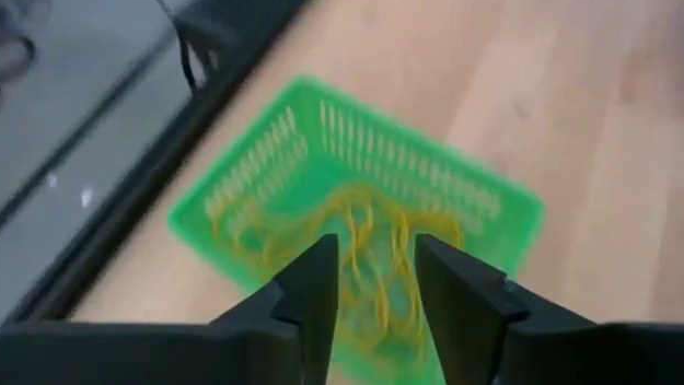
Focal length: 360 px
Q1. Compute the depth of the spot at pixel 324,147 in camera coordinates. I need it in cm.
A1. 24.0 cm

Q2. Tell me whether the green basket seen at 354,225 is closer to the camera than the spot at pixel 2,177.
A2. yes

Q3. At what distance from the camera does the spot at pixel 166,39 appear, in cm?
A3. 163.2 cm

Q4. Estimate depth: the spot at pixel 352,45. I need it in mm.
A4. 294 mm

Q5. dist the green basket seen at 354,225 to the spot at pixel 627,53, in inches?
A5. 9.8 in

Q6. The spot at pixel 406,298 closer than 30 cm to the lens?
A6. yes

